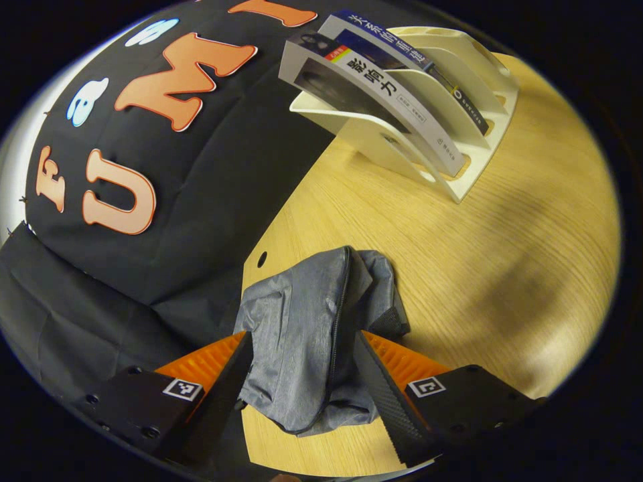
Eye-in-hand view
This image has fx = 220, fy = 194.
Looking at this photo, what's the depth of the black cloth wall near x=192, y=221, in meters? 0.625 m
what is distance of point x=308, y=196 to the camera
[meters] 0.577 m
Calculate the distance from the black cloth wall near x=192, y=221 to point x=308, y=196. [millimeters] 403 mm
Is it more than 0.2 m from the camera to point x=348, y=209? yes
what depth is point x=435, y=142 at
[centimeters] 19.5 cm
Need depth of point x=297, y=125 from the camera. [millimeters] 557 mm
